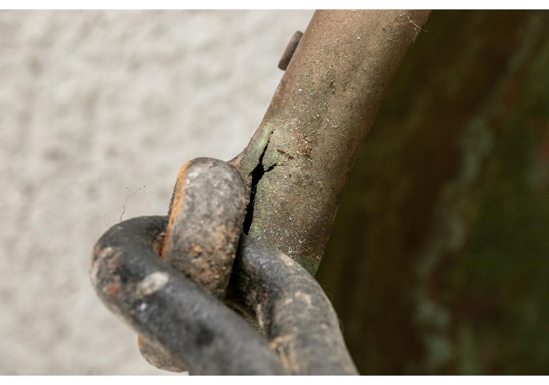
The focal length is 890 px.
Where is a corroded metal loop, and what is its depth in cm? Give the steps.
Pixel: (213, 320)
Edge pixels: (92, 265), (354, 366)
Span in pixels = √((354 − 92)² + (366 − 265)²) = 281 px
Real span ≈ 5.2 cm
Distance = focal length × real span ÷ span in pixels = 890 × 5.2 ÷ 281 = 16.5 cm
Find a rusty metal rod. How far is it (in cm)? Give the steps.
Pixel: (321, 126)
Edge pixels: (268, 243), (371, 12)
Span in pixels = √((371 − 268)² + (243 − 12)²) = 253 px
Real span ≈ 6.1 cm
Distance = focal length × real span ÷ span in pixels = 890 × 6.1 ÷ 253 = 21.5 cm
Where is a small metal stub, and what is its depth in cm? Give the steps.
Pixel: (290, 51)
Edge pixels: (280, 68), (299, 30)
Span in pixels = √((299 − 280)² + (68 − 30)²) = 42 px
Real span ≈ 1.1 cm
Distance = focal length × real span ÷ span in pixels = 890 × 1.1 ÷ 42 = 23.3 cm
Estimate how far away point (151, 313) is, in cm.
16.2
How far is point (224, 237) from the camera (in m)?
0.176
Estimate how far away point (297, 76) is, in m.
0.217
